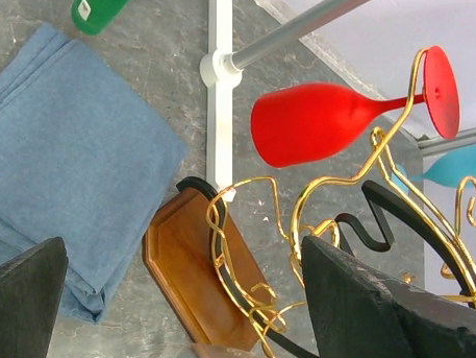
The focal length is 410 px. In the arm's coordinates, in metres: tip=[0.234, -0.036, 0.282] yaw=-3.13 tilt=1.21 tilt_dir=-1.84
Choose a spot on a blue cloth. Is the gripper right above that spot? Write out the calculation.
Blue cloth: at (57, 151)
Spot straight below the gripper: (2, 273)
Gap right in the picture ≈ 0.036 m
Gap up in the picture ≈ 0.118 m
Picture right, in the arm's axes = (cos(yaw), sin(yaw)) = (cos(-3.13), sin(-3.13)) = (-1.000, -0.012)
Picture up, in the arm's axes = (-sin(yaw), cos(yaw)) = (0.012, -1.000)
Move = gap right · picture right + gap up · picture up = 0.036 · (-1.000, -0.012) + 0.118 · (0.012, -1.000) = (-0.035, -0.118) m
Goal = tip + move = (0.234, -0.036) + (-0.035, -0.118) = (0.199, -0.154) m
Length of the move = √((-0.035)² + (-0.118)²) = 0.123 m
Lined up (within 0.02 m)? 0.123 ≥ 0.02, so no
